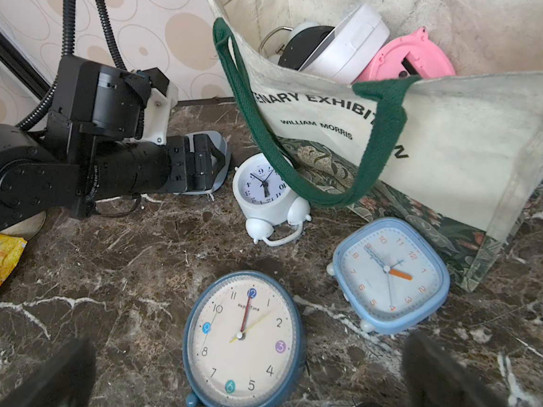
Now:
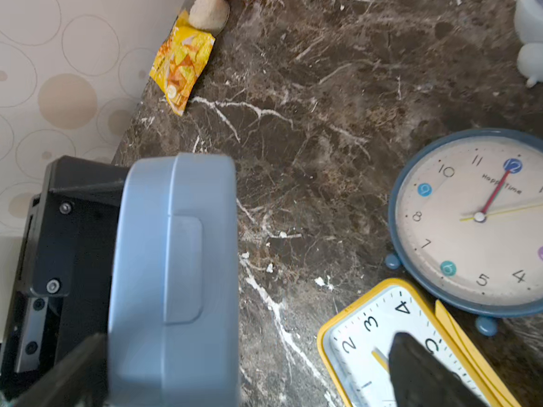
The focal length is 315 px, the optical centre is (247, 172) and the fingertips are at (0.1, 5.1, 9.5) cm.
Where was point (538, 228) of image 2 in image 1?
[271, 331]
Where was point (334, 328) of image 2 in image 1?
out of view
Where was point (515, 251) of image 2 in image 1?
[263, 352]
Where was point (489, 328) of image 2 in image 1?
out of view
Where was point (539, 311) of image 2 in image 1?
[281, 390]
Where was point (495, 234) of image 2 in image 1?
[251, 345]
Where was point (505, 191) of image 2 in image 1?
[251, 311]
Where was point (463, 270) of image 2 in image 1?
[239, 384]
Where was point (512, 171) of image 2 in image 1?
[252, 297]
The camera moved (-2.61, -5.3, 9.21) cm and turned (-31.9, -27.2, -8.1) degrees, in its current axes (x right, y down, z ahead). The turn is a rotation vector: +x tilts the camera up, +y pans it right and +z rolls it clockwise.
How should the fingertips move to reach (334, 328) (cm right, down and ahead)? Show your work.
In image 1: out of view, so can't triangulate
Depth by eye ≈ 27.1 cm
Right of the camera ≈ 7.5 cm
Down from the camera ≈ 12.5 cm
From the fingertips = (right, down, depth) - fingertips = (7.5, 12.5, 27.1) - (0.1, 5.1, 9.5) = (7.4, 7.4, 17.6) cm
Would closing now pinch that exact spot? no
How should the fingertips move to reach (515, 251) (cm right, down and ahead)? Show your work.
In image 1: (263, 352)
Lens distortion: small
Without the rotation = (263, 352) rotated by (31.9, 27.2, 8.1) degrees = (404, 178)
Parallax in x = 404 - 515 = -111 px
Pixels from centre = 404 - 247 = 157 px
Depth = (focal length * move right - pixels from centre * move ahead) / parallax = (315 * (-2.61) - 157 * 9.21) / (-111) = (-822.15 - 1445.97) / (-111) = -2268.12 / (-111) = 20.4 cm
Right of the camera ≈ 17.4 cm
Down from the camera ≈ 4.8 cm
From the fingertips = (right, down, depth) - fingertips = (17.4, 4.8, 20.4) - (0.1, 5.1, 9.5) = (17.3, -0.3, 10.9) cm
Would closing now pinch that exact spot? no
